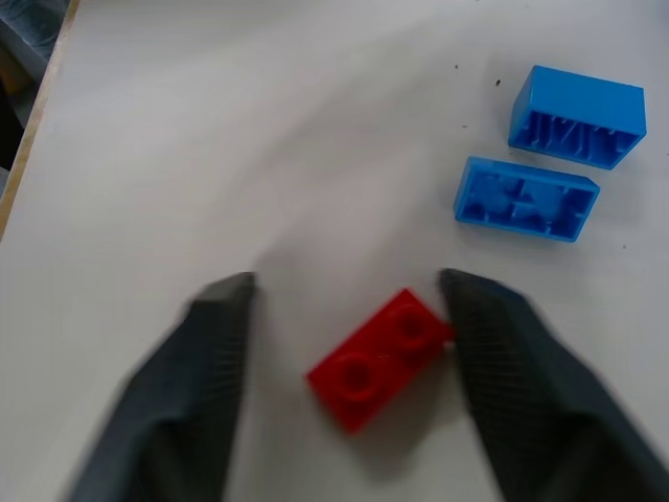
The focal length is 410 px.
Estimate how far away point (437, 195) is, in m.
0.12
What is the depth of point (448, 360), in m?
0.10
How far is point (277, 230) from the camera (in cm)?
11.4
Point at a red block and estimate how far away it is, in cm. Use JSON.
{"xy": [378, 360], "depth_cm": 9.0}
